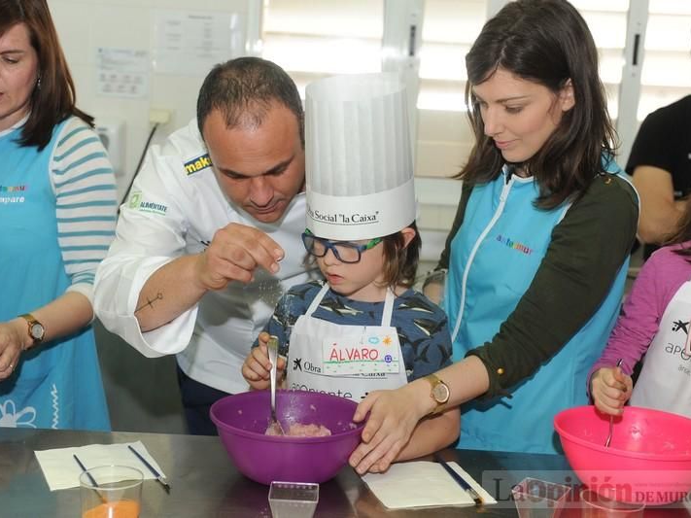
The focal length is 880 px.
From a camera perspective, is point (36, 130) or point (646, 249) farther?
point (646, 249)

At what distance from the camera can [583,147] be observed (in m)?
1.70

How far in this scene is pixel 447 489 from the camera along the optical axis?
1447mm

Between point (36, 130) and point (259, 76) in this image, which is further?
point (36, 130)

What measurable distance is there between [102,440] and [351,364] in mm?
488

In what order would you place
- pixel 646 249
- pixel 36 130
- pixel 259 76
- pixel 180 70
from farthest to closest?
pixel 180 70
pixel 646 249
pixel 36 130
pixel 259 76

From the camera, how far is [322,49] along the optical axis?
10.9ft

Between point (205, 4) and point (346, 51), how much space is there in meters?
0.55

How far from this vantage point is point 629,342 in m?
1.78

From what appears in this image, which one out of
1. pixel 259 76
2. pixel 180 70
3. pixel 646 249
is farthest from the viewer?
pixel 180 70

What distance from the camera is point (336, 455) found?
54.3 inches

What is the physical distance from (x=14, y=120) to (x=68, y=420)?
2.41 ft

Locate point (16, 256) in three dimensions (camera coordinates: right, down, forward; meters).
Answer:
(-0.77, -0.01, 2.06)

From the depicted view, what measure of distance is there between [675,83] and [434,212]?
1023mm

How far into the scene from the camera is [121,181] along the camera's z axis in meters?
3.29

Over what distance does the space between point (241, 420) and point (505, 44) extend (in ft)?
2.78

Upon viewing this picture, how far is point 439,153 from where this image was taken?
339cm

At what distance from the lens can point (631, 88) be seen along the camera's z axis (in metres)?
3.34

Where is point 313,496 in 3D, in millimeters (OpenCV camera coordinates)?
(-47, 349, 1296)

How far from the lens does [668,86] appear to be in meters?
3.34

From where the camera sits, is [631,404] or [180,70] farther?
[180,70]

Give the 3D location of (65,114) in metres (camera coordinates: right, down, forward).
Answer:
(-0.68, -0.35, 2.13)

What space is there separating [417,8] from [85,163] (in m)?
1.67
